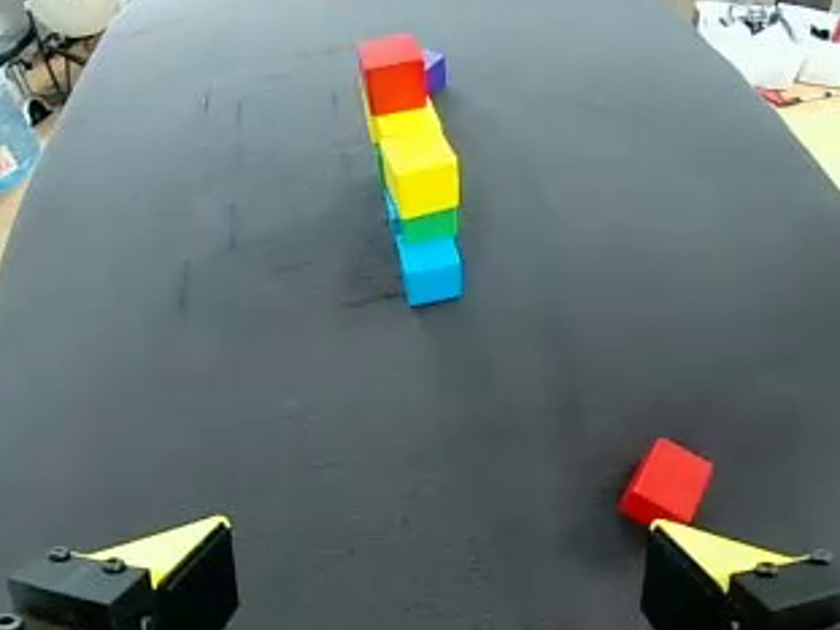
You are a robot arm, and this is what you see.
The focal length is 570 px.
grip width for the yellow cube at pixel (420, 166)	1.3 in.
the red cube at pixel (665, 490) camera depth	8.9 in.
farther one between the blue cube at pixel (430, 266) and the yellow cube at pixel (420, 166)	The blue cube.
